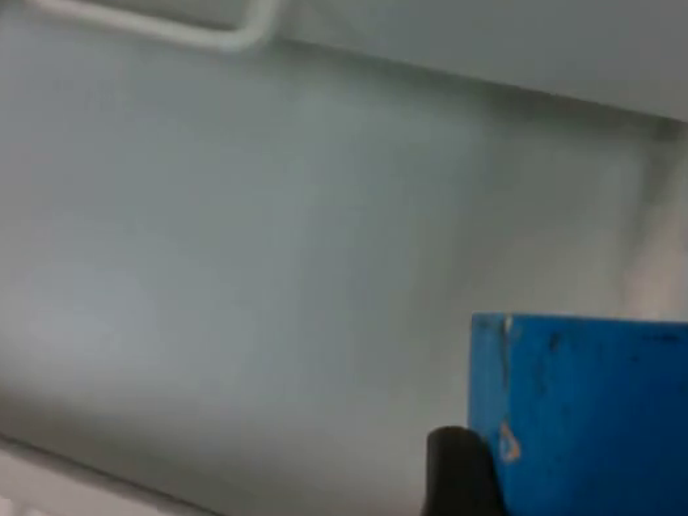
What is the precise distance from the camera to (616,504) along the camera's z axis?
0.317 ft

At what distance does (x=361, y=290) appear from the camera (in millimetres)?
319

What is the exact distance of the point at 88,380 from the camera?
1.047 ft

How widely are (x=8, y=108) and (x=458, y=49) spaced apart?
0.22 metres

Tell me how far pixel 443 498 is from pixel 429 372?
8.40 inches

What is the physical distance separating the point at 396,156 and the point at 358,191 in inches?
0.84

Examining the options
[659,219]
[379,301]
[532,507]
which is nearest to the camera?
[532,507]

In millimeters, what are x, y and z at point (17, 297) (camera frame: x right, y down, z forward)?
(-135, 17, 333)

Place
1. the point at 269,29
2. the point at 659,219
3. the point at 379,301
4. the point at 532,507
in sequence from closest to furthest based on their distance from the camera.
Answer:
the point at 532,507, the point at 269,29, the point at 659,219, the point at 379,301

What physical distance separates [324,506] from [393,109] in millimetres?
160

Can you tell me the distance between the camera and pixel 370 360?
31.0cm

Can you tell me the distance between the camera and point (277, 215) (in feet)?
1.09

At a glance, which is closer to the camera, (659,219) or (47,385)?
(659,219)

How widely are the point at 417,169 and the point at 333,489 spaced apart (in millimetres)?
131

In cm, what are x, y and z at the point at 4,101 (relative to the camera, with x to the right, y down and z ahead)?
(-14.8, -6.8, 35.2)

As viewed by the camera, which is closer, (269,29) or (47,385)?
(269,29)

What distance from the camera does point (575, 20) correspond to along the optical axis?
7.66 inches

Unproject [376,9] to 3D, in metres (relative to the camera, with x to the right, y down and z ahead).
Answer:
(0.009, -0.066, 0.213)

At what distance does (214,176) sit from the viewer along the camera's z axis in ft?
1.11

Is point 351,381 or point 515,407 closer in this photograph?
point 515,407

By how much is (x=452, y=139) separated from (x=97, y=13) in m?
0.15

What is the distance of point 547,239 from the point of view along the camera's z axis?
317mm

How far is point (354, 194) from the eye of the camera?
0.33 metres
